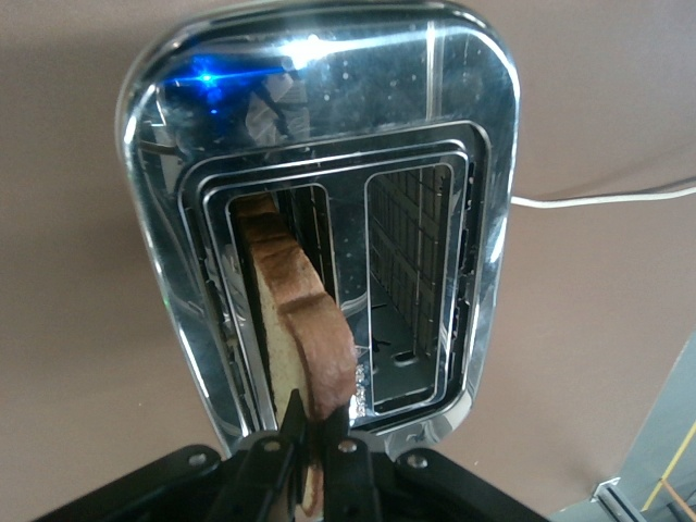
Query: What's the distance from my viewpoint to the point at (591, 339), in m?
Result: 0.58m
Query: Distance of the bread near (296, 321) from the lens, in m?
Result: 0.14m
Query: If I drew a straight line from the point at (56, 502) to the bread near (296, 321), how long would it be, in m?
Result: 0.48m
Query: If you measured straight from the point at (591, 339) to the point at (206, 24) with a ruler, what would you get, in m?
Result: 0.62m
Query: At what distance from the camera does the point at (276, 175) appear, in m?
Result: 0.15m
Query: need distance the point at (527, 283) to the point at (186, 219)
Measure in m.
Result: 0.43m
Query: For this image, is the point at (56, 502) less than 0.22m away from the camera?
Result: no
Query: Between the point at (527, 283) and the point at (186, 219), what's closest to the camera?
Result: the point at (186, 219)
